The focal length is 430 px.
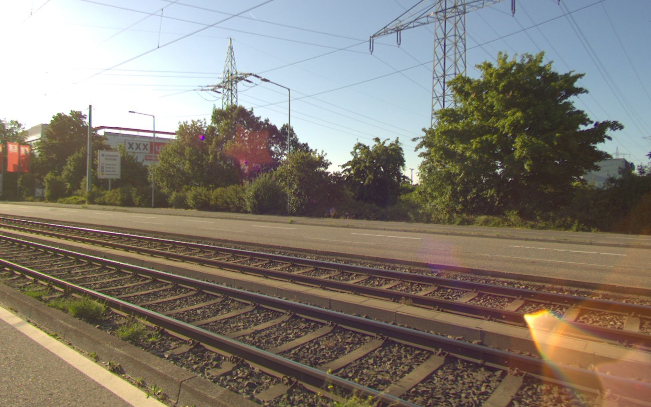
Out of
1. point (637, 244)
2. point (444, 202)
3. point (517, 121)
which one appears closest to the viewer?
point (637, 244)

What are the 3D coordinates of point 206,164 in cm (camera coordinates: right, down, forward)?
(-1193, -373, 4159)

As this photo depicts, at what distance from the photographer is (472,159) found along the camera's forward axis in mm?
20190

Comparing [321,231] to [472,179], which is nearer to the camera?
[321,231]

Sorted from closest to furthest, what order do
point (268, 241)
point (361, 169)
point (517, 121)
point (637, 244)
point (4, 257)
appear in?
point (4, 257)
point (268, 241)
point (637, 244)
point (517, 121)
point (361, 169)

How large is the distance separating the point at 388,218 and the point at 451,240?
27.2ft

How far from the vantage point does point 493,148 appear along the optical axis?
1967 cm

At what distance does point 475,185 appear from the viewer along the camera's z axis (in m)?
21.7

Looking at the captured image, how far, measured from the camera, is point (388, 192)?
34.7 meters

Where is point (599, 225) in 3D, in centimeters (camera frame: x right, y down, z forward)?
(1109, 85, 1847)

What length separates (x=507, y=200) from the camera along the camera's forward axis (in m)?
20.9

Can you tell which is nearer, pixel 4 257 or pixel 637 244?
pixel 4 257

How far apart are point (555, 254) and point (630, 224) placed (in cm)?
831

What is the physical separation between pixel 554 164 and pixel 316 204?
13.5 meters

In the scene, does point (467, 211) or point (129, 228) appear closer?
point (129, 228)

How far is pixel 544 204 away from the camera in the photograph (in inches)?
790

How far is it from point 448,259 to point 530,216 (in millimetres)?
11741

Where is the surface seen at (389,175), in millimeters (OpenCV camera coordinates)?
(5243, -2278, 36151)

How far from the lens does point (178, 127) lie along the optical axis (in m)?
46.2

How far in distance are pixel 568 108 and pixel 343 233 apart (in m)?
10.9

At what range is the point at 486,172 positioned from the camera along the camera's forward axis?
21125mm

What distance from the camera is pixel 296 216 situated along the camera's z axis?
2787 centimetres

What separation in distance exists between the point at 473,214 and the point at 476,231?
3313 millimetres
